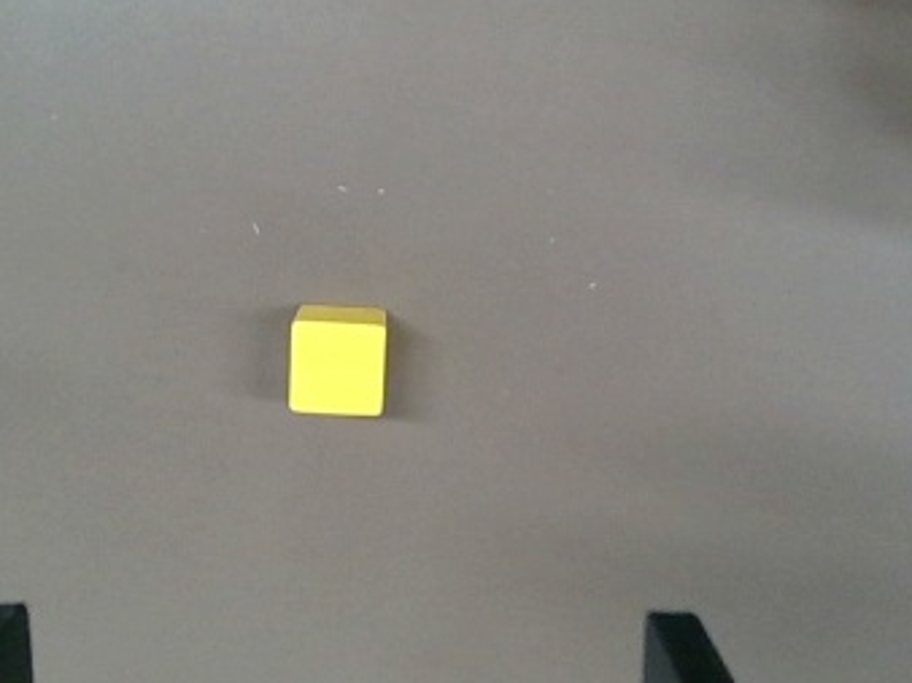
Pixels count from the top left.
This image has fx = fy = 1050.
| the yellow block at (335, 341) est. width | 0.050m. |
